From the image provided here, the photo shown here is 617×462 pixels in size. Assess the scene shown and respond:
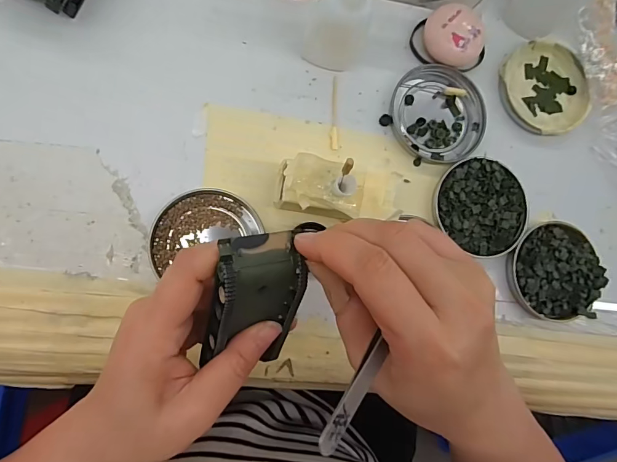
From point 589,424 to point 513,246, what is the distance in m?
0.862

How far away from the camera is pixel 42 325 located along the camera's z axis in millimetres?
250

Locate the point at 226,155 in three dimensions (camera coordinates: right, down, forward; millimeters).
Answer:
(-62, -56, 291)

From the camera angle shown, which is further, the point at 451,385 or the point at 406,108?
the point at 406,108

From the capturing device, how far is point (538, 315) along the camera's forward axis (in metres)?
0.332

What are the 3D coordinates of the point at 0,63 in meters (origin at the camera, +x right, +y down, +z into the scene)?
(-0.216, -0.118, 0.267)

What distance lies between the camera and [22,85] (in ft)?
0.879

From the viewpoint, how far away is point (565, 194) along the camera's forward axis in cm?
38.5

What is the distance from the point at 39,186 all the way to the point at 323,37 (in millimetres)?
222

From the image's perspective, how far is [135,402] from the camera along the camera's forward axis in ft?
0.581

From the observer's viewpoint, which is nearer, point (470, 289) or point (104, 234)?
point (470, 289)

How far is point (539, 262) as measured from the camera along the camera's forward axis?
0.331m

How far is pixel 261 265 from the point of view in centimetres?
18.5

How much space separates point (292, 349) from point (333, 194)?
11.7cm

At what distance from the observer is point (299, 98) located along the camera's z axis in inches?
12.12

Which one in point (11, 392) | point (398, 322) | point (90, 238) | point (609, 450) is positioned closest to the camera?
point (398, 322)

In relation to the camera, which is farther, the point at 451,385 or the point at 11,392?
the point at 11,392

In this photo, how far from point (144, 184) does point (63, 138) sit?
0.063 m

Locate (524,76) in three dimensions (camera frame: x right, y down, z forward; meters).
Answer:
(0.184, -0.133, 0.351)

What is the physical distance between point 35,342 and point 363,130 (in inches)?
10.92

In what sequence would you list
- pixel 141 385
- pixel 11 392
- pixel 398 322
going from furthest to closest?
pixel 11 392 → pixel 141 385 → pixel 398 322

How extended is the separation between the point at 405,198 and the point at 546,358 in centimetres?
16.8

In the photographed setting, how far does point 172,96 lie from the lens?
28.8 centimetres
